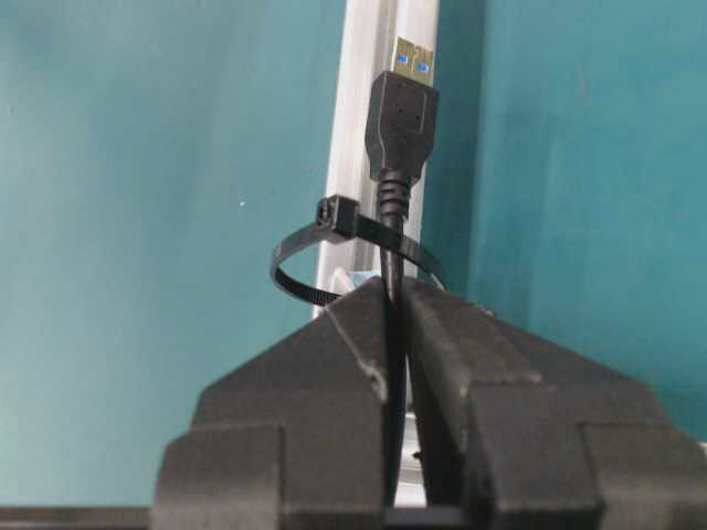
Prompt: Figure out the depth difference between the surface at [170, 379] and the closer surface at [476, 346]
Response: 13.0 cm.

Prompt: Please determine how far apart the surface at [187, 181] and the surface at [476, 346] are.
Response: 16.7 cm.

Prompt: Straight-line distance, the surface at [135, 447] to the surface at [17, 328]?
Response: 5.5 cm.

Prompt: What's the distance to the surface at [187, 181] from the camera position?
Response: 24.3 cm.

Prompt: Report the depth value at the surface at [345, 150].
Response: 22.0 cm.

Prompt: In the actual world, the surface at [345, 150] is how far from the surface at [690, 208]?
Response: 12.4 cm.

